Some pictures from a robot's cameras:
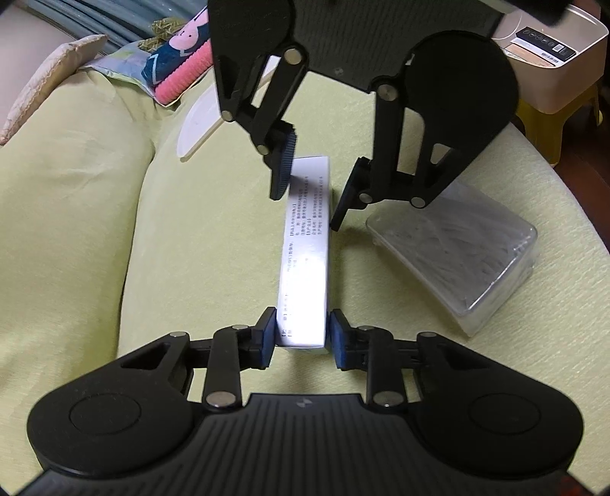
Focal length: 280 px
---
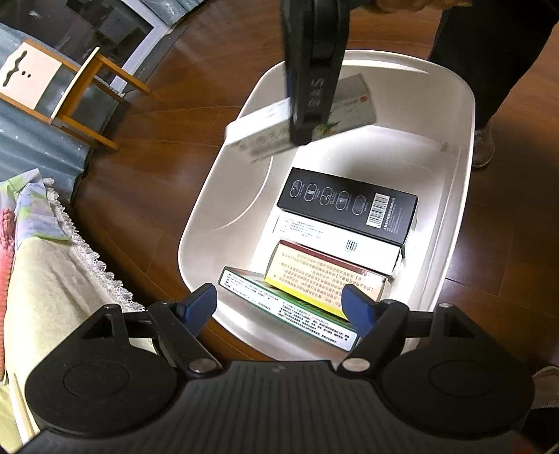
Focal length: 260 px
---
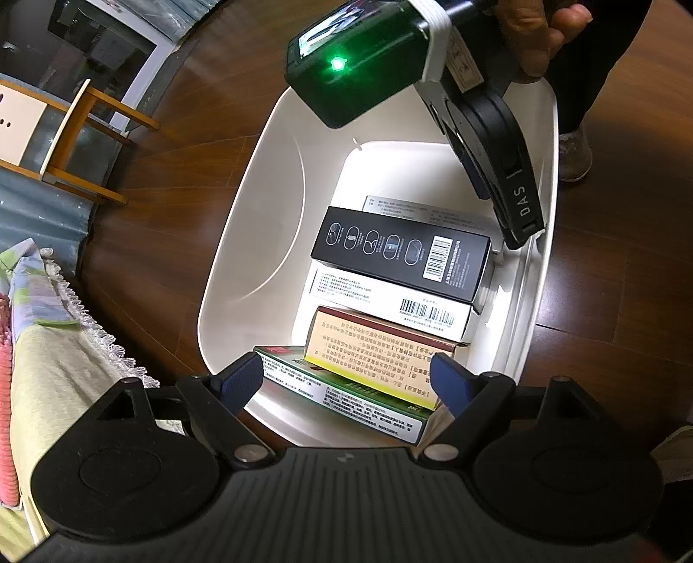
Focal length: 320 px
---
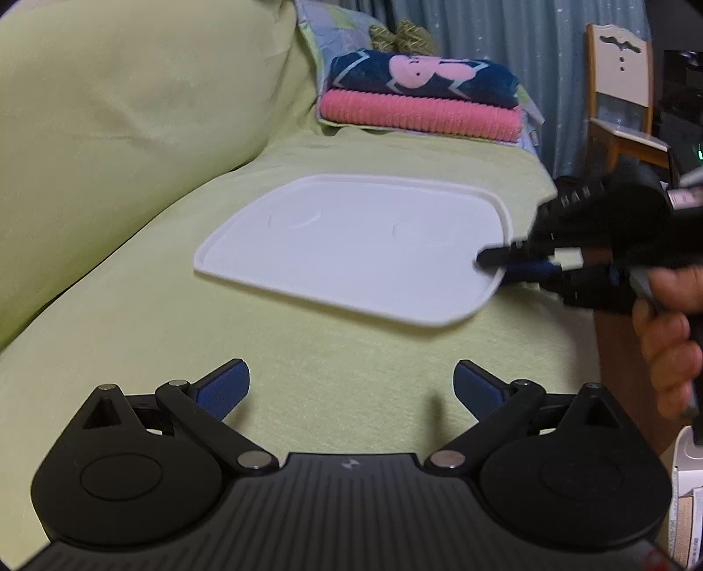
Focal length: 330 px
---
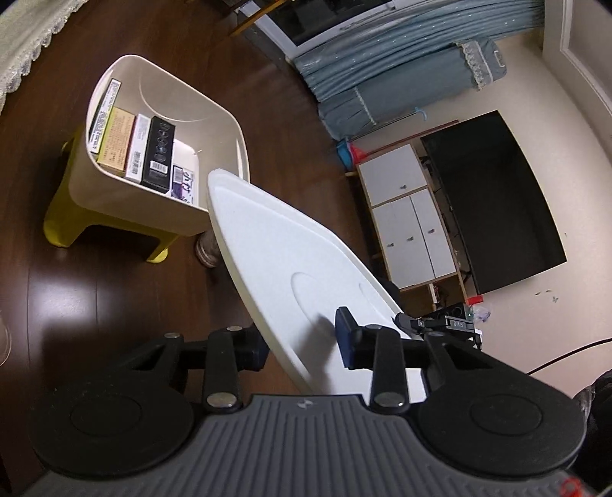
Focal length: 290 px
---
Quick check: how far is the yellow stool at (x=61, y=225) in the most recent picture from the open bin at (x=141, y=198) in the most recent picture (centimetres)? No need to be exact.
22 cm
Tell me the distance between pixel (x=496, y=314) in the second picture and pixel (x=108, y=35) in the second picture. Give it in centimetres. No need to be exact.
243 cm
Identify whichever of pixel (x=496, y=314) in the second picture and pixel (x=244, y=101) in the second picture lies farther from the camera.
pixel (x=244, y=101) in the second picture
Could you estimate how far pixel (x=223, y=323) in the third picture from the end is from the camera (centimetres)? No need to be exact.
27 cm
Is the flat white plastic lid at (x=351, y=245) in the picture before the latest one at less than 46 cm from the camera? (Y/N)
Y
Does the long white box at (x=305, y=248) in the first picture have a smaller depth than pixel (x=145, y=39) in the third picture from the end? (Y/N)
Y
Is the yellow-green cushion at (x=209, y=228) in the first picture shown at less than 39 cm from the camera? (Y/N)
Y
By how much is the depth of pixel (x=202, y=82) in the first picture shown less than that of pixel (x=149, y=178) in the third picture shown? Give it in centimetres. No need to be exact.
24 cm
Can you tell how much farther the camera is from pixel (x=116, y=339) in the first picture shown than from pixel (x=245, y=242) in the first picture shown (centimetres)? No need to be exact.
10 cm
